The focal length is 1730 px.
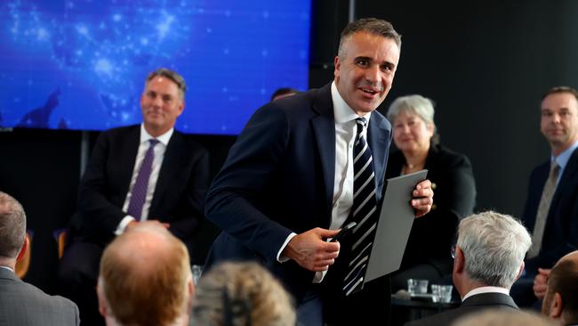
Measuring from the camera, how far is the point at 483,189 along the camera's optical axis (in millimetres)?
11393

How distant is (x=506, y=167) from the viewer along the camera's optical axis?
11.4 meters

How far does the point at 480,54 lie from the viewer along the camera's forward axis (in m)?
11.4

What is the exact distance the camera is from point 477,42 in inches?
449

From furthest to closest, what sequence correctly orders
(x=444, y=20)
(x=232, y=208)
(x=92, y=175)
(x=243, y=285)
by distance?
1. (x=444, y=20)
2. (x=92, y=175)
3. (x=232, y=208)
4. (x=243, y=285)

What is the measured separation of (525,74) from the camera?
11.4 metres

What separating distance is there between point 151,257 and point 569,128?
6.88m

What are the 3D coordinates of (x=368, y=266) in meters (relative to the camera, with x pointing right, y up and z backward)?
(0.25, -0.33, -5.53)

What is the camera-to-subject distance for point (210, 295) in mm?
2560

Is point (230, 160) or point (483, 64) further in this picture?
point (483, 64)

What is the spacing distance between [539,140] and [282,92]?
2.06 metres

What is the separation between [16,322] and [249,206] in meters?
1.23

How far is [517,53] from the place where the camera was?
11.4 metres

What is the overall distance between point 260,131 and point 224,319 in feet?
10.3

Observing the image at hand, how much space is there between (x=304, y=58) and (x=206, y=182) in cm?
143

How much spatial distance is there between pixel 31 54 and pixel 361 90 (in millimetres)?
5244

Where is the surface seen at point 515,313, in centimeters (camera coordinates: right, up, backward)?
(30, -20, -231)

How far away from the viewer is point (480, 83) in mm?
11386

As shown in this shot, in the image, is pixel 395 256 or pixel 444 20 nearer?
pixel 395 256

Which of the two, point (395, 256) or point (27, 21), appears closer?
point (395, 256)

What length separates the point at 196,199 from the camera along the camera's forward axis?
31.9ft

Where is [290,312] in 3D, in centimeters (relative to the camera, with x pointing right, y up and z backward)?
(0, -22, -260)

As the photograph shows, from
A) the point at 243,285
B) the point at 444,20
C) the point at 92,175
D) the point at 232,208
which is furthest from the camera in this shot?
the point at 444,20
